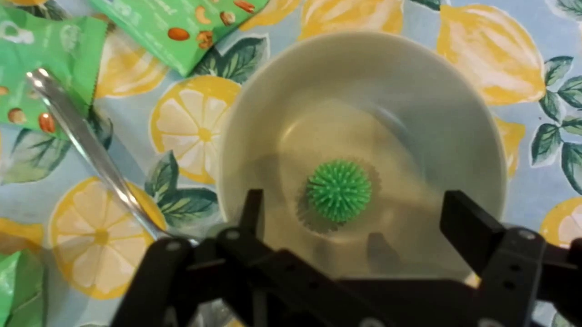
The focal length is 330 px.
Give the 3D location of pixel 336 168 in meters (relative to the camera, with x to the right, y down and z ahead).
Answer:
(0.027, 0.003, 0.203)

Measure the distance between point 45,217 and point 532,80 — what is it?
0.352 metres

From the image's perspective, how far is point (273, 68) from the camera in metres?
0.176

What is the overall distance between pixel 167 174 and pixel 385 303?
182 millimetres

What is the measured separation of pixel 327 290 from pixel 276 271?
0.050 ft

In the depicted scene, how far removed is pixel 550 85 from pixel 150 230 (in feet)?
0.976

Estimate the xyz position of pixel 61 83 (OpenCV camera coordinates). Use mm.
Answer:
(-158, -55, 229)

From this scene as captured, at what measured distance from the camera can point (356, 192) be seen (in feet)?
0.656

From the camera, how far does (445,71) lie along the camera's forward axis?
179 mm

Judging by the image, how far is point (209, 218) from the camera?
0.226 metres

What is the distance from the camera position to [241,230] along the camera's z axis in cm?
11.9

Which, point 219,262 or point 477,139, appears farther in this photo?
point 477,139

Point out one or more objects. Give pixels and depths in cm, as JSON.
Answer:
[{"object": "pale grey bowl", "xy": [363, 49], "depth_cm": 18.4}, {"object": "green spiky ball", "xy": [339, 190], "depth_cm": 19.8}]

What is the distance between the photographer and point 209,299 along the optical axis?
4.58 inches

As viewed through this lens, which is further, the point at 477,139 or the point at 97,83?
the point at 97,83

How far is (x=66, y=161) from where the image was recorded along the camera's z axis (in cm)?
22.9

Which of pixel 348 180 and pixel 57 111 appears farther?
pixel 57 111

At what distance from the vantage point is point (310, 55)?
0.595 ft
